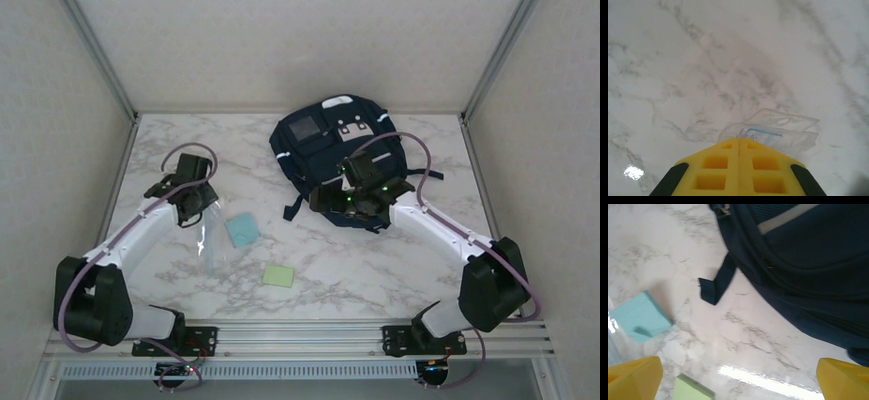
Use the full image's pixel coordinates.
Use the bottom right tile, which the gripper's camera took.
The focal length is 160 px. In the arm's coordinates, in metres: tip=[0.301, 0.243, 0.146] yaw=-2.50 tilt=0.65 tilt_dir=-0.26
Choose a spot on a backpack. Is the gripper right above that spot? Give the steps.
Backpack: pixel (812, 265)
Where the gripper would land: (782, 331)
Offset right in the image ≈ 0.040 m
Offset up in the image ≈ 0.065 m
Image right, in the arm's axes = (cos(yaw), sin(yaw)) = (cos(-2.50), sin(-2.50)) = (-0.801, -0.598)
Image up, in the arm's axes = (-sin(yaw), cos(yaw)) = (0.598, -0.801)
Move = offset right · image right + offset up · image up = 0.040 · (-0.801, -0.598) + 0.065 · (0.598, -0.801) = (0.007, -0.076) m
Goal = tip + move = (0.301, 0.243) + (0.007, -0.076) = (0.308, 0.167) m
Length of the move = √(0.007² + (-0.076)²) = 0.076 m
Lined up (within 0.02 m)? 0.076 ≥ 0.02, so no
